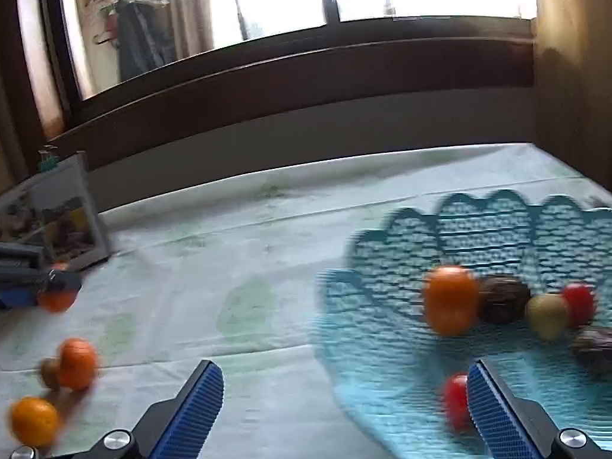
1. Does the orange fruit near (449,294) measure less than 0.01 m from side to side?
no
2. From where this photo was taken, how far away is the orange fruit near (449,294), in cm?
19.8 cm, roughly.
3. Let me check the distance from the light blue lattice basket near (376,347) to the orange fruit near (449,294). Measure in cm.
Just about 5.1 cm.
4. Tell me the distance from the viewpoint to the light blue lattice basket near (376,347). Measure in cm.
About 18.6 cm from the camera.
